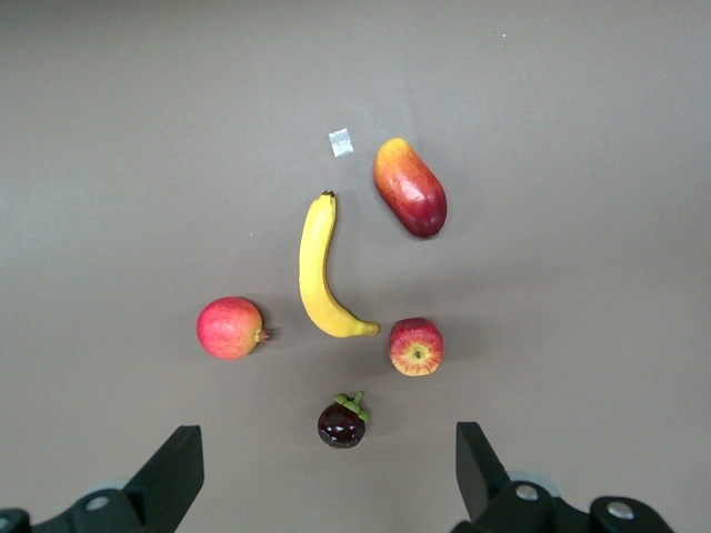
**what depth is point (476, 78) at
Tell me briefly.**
About 0.510 m.

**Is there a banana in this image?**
yes

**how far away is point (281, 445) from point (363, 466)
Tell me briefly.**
About 0.119 m.

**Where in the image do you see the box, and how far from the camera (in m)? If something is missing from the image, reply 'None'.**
None

